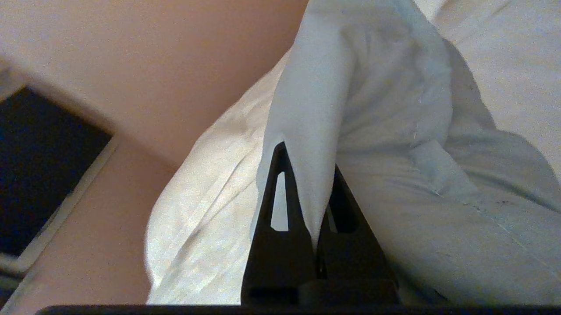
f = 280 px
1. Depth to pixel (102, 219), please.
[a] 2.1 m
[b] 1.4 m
[a] 2.1 m
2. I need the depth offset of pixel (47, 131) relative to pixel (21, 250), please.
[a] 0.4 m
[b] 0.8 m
[a] 0.4 m
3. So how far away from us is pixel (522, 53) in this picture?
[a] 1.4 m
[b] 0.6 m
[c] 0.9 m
[b] 0.6 m
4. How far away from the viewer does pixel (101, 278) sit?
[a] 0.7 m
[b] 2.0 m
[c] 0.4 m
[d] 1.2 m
[b] 2.0 m
